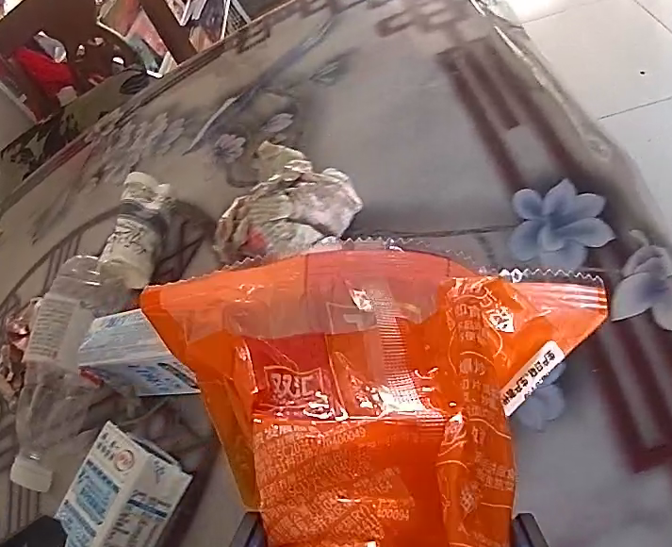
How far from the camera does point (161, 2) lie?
3.062ft

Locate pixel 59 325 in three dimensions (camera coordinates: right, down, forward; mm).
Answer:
(-194, 29, 374)

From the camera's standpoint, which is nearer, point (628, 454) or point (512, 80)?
point (628, 454)

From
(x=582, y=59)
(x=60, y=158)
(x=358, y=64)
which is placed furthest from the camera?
(x=582, y=59)

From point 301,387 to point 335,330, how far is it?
0.049 ft

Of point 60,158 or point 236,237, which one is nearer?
point 236,237

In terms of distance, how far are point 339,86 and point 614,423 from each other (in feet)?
1.158

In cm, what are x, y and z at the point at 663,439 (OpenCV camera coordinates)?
(13.5, 6.4, 20.4)

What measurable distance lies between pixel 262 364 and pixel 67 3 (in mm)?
1114

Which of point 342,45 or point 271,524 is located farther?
point 342,45

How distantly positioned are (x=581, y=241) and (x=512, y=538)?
0.210 meters

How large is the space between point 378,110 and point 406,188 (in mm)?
96

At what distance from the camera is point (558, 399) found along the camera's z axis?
0.777 feet

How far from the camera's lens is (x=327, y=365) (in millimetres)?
122

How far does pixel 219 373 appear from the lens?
0.127 metres

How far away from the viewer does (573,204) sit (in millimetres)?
294

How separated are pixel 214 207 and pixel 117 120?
33.7cm

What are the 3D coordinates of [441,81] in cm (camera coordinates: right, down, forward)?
(7.5, -14.6, 41.3)

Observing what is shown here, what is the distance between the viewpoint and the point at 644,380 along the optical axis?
0.222 meters

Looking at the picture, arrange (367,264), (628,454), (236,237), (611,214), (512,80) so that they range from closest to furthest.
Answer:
(367,264) → (628,454) → (611,214) → (236,237) → (512,80)

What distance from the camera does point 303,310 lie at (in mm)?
131

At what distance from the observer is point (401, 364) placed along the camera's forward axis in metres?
0.119

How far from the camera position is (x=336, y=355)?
4.85 inches
